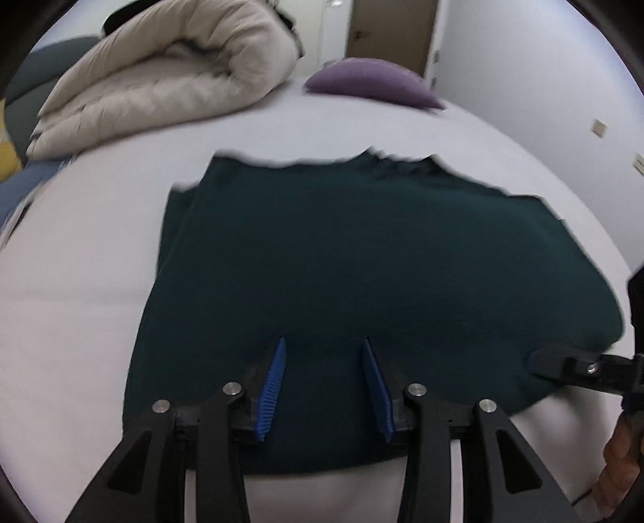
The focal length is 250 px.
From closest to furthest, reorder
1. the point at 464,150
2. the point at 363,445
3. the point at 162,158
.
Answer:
the point at 363,445, the point at 162,158, the point at 464,150

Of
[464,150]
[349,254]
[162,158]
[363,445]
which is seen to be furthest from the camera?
[464,150]

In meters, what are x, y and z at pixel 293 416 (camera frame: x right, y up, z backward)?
(-0.015, -0.073, -0.114)

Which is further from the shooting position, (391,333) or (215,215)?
(215,215)

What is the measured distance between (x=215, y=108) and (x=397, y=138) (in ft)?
1.20

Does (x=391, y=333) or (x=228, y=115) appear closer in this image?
(x=391, y=333)

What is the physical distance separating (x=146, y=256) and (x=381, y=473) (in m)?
0.23

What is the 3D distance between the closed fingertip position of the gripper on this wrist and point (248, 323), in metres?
0.04

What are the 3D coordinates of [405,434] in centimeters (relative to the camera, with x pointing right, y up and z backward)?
(2.6, -4.9, -6.2)

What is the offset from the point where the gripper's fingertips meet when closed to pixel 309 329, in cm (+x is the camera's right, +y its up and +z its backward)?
(-0.8, 0.4, -0.9)

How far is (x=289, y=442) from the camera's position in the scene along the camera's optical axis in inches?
4.10

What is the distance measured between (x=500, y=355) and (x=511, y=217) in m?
0.19

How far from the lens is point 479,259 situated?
188 mm

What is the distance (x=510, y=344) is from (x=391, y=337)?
0.341ft

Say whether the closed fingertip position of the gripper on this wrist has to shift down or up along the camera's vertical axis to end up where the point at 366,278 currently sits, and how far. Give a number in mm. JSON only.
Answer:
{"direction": "up", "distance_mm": 34}

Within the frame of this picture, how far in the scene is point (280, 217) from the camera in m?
0.19

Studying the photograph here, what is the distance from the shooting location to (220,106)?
382 millimetres

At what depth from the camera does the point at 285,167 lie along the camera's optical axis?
0.25 meters

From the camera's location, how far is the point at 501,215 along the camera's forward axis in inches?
9.14

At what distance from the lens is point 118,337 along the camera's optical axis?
12.4cm

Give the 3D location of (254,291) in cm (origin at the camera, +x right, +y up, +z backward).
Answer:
(-4.3, -0.9, -15.0)

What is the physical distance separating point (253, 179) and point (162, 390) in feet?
0.65

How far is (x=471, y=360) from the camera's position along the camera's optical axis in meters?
0.13

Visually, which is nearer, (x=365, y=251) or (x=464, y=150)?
(x=365, y=251)

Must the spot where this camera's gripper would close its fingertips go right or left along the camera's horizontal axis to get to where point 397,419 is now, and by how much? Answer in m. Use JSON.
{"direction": "right", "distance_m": 0.024}

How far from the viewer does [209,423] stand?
0.199 ft

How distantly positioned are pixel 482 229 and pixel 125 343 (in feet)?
1.07
